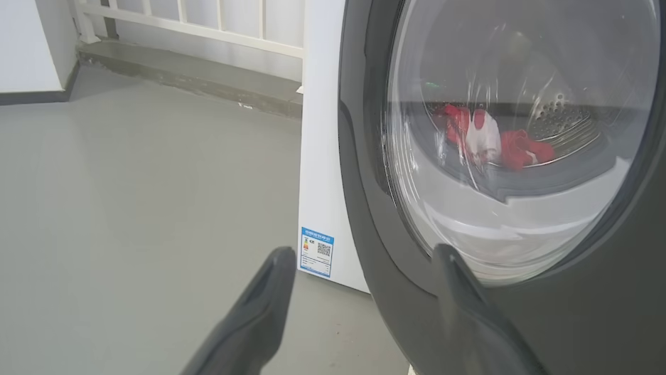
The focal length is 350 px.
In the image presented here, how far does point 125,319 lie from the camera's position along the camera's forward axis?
2.071 ft

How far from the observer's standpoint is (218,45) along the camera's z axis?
164.8cm

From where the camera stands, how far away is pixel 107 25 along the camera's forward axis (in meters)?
1.78

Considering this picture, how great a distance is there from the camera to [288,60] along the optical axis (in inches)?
61.74

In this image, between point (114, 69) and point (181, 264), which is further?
point (114, 69)

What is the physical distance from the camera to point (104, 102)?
4.909 feet

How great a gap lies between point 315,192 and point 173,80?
1279 millimetres

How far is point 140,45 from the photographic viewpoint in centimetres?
179.5

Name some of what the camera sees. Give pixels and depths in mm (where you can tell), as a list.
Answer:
- blue label (317, 251): 686 mm
- glass (492, 140)

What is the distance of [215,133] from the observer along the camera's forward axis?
133.4 cm

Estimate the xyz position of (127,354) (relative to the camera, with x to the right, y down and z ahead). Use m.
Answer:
(-0.341, 0.278, 0.573)

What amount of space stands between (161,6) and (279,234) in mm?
1302

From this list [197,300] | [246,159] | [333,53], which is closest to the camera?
[333,53]

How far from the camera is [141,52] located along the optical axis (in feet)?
5.76

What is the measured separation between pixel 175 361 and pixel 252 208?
453 millimetres

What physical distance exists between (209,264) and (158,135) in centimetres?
70.7

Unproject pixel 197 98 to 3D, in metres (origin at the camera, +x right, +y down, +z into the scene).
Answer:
(-0.591, -0.384, 1.625)

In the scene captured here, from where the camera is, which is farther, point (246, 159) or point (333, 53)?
point (246, 159)
